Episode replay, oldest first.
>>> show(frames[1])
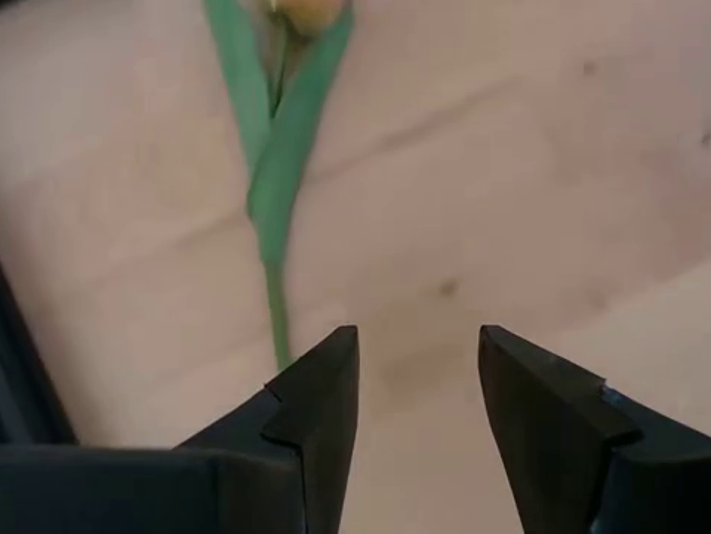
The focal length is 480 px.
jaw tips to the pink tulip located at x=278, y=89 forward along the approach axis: 96 millimetres
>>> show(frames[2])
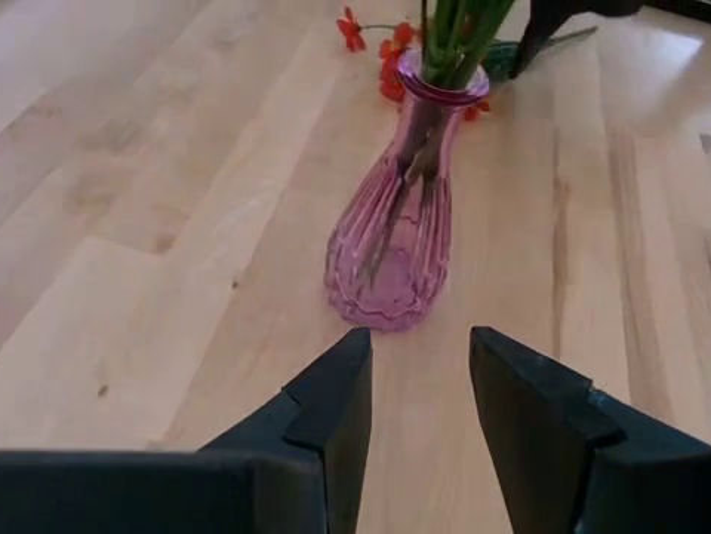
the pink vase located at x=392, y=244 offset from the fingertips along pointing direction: 127 millimetres
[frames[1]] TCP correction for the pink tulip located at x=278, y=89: left by 46 millimetres / up by 58 millimetres
